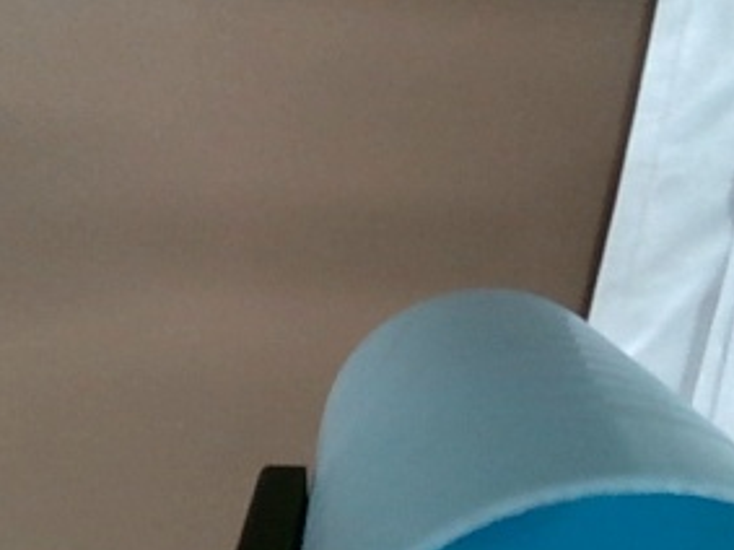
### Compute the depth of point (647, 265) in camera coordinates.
33.7 cm

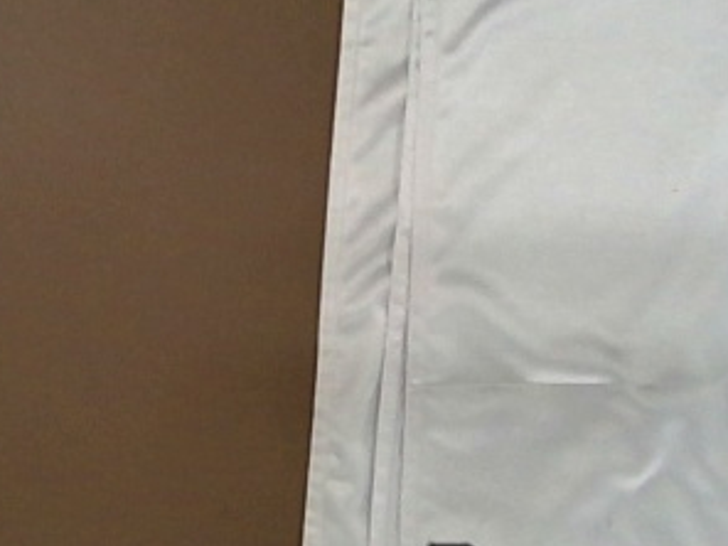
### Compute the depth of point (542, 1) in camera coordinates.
58.8 cm

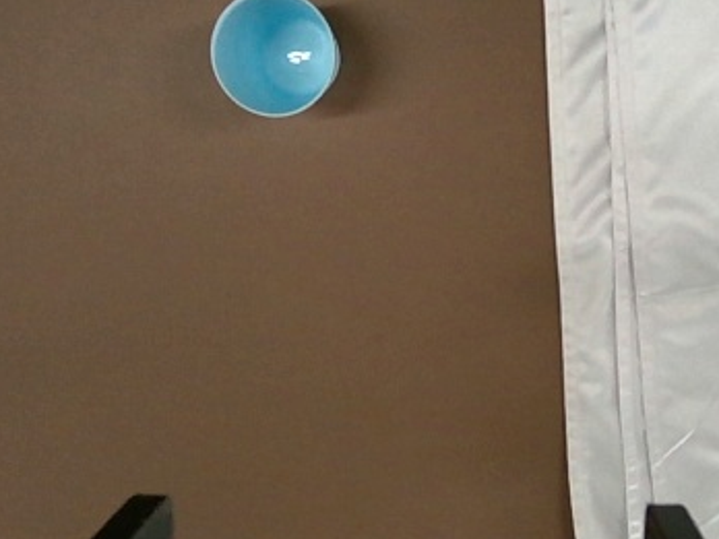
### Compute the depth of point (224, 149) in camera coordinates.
59.3 cm

